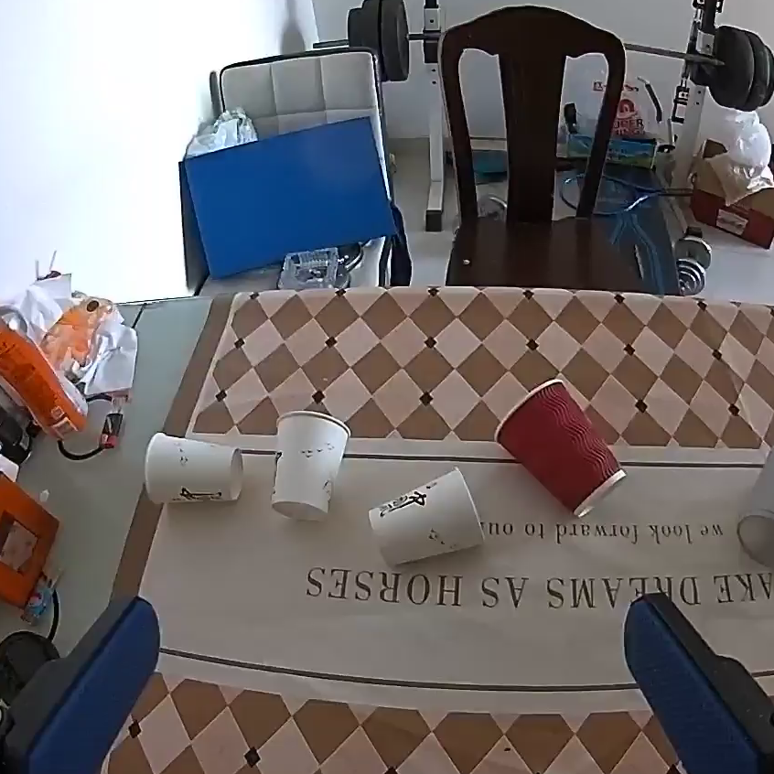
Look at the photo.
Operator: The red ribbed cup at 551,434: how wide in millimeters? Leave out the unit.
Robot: 73
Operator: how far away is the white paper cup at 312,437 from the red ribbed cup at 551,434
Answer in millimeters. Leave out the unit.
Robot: 223
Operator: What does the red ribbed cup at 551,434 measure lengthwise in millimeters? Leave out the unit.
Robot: 113
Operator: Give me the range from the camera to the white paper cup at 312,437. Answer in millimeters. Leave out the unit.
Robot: 532
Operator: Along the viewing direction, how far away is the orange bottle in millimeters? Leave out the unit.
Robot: 498
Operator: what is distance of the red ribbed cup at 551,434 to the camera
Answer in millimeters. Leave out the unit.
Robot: 497
